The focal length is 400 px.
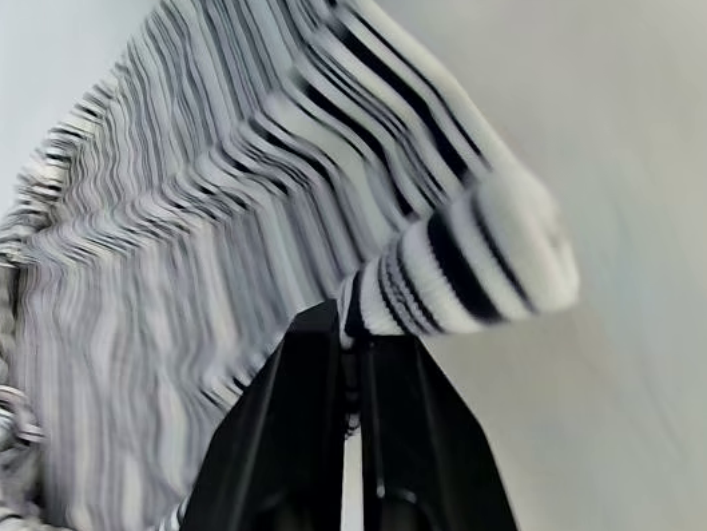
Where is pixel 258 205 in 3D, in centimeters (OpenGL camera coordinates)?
(-3.5, 2.2, -15.2)

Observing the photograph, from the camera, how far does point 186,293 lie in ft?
0.590

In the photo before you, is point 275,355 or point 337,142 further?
point 337,142

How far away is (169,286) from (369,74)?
129mm

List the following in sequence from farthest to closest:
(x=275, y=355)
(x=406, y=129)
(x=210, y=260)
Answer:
(x=210, y=260)
(x=406, y=129)
(x=275, y=355)

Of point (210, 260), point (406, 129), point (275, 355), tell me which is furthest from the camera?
point (210, 260)

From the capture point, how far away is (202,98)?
0.591 feet

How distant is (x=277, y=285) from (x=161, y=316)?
0.077 m

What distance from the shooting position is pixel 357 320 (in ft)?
0.237

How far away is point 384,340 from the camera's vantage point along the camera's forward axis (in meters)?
0.069

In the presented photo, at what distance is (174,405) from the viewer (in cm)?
17.4

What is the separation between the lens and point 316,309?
0.074m

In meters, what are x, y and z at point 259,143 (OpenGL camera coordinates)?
(-0.032, 0.042, -0.145)

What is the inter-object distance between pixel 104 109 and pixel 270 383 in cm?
24.4

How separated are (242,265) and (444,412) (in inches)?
4.50

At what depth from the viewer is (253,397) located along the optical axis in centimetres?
6.4

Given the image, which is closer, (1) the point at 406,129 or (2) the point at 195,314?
(1) the point at 406,129

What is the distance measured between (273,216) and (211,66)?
77 millimetres

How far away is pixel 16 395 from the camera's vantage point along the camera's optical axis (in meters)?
0.246

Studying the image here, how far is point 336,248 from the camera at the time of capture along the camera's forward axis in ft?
0.424

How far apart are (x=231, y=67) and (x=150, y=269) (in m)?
0.099

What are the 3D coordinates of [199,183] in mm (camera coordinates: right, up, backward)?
(-63, 33, -171)

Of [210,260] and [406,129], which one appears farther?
[210,260]
